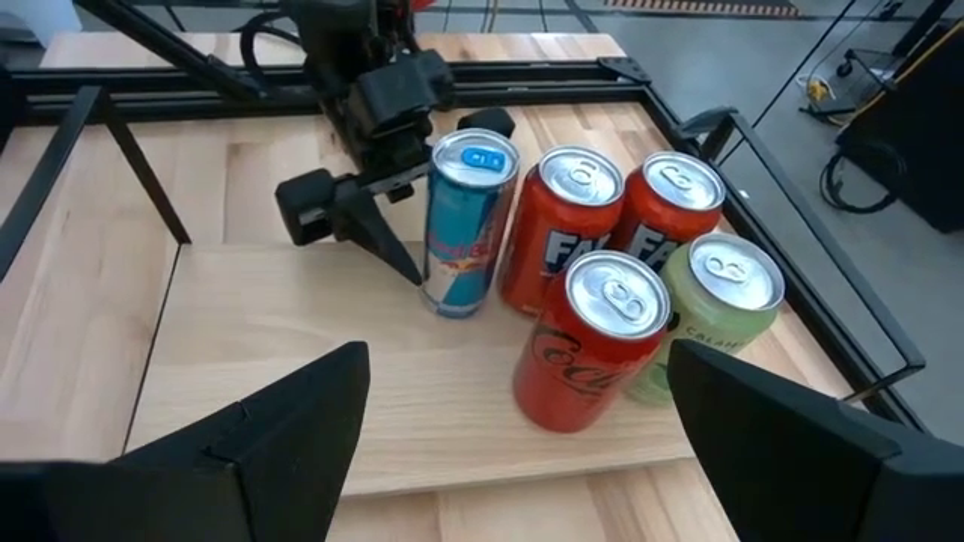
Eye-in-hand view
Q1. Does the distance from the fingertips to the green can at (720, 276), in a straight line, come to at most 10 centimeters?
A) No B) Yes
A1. A

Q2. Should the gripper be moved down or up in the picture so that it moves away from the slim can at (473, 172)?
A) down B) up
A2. A

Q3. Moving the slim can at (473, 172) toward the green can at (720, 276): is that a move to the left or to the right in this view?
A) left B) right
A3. B

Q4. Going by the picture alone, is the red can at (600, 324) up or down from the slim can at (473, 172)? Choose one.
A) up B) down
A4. B

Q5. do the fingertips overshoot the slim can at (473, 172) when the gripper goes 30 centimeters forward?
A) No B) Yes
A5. B

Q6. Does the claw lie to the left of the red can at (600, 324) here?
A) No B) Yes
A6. B

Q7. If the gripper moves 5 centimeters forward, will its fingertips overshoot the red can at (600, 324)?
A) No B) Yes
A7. A

